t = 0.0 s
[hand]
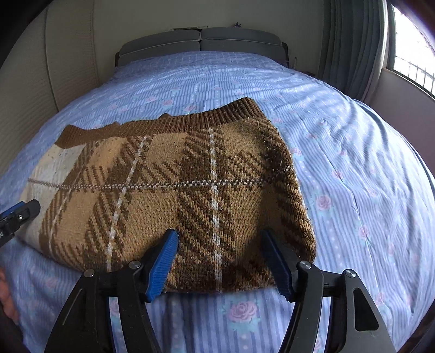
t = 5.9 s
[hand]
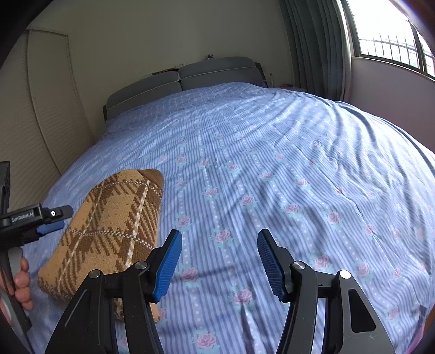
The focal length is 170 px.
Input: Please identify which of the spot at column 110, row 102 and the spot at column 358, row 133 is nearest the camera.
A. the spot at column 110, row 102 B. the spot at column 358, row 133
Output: B
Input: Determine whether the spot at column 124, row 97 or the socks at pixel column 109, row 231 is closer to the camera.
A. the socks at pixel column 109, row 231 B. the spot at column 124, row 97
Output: A
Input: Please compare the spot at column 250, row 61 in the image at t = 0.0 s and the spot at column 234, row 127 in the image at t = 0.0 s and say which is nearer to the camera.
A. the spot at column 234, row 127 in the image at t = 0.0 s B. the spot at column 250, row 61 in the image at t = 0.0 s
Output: A
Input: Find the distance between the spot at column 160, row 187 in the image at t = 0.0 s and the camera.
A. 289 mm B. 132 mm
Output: B
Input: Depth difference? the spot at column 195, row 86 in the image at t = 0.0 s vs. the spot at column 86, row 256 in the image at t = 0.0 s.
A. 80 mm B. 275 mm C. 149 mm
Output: B
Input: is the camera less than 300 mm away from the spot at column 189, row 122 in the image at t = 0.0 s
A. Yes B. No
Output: A
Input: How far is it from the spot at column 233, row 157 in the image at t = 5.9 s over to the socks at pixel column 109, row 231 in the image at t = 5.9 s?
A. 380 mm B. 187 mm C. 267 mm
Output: C
